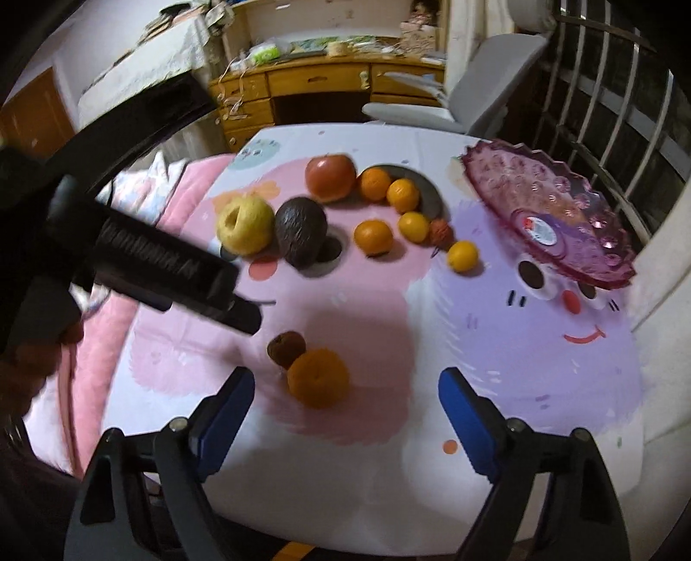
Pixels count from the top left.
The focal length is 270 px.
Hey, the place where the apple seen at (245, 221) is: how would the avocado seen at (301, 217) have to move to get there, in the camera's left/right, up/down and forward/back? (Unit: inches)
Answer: Left: 2.3 inches, down: 0.0 inches, back: 0.0 inches
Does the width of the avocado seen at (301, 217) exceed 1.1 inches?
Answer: Yes
